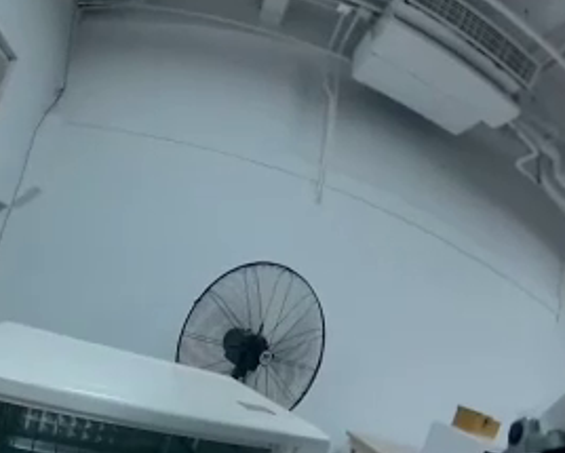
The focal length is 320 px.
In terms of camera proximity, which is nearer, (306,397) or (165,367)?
(165,367)

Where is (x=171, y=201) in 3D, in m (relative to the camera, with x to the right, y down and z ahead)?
(-0.633, -0.173, 1.887)

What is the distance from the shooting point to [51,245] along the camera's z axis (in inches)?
61.27

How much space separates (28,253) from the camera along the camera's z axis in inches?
58.54

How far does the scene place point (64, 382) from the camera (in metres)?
0.20

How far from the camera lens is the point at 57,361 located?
24.6 centimetres

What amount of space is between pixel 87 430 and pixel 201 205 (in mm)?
1646

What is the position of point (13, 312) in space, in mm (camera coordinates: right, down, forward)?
(-1506, 397, 1346)

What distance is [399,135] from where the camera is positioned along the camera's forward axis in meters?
2.57

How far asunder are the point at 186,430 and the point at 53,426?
0.31 m

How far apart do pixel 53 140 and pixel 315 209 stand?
1700 millimetres

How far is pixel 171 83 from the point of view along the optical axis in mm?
2121

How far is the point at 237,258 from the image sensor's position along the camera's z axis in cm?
191.8

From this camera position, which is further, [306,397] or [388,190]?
[388,190]

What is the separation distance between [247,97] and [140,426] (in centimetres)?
228.4

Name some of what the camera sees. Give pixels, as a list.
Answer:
- wire rack [91, 432]

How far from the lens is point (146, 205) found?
1.83m

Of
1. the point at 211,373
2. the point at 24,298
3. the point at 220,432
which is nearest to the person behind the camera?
the point at 220,432
